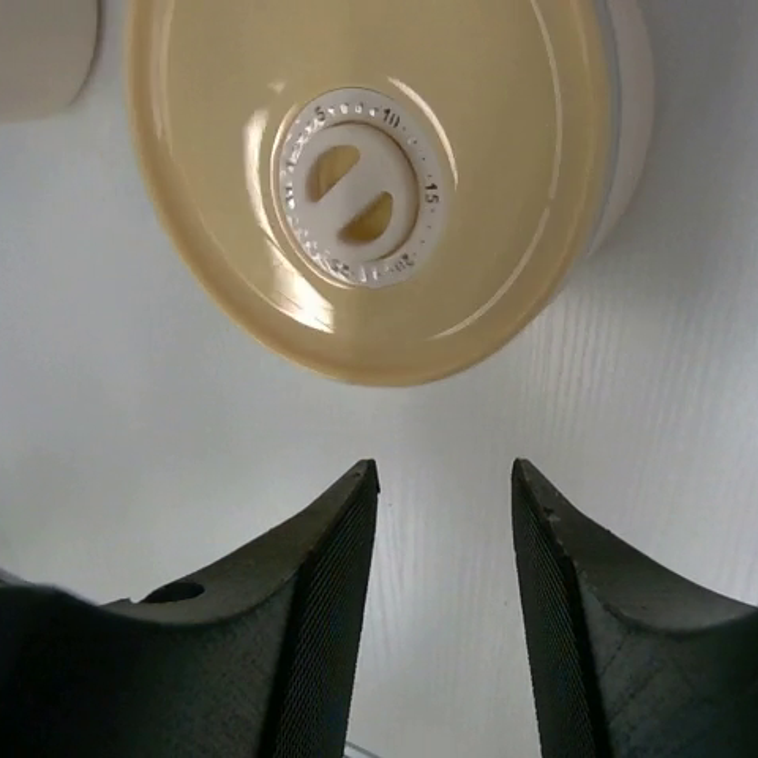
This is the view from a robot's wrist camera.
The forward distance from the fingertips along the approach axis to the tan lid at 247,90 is 5.9 centimeters.
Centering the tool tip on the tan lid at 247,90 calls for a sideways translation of 4.3 centimeters to the left.
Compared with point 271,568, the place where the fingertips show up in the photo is higher.
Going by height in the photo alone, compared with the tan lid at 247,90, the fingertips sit lower.
